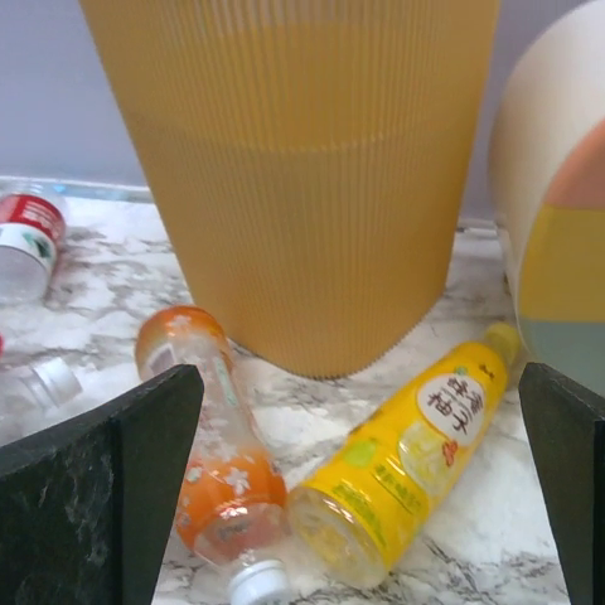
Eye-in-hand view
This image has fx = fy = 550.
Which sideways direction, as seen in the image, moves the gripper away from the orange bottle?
right

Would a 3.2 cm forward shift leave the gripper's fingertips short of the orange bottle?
no

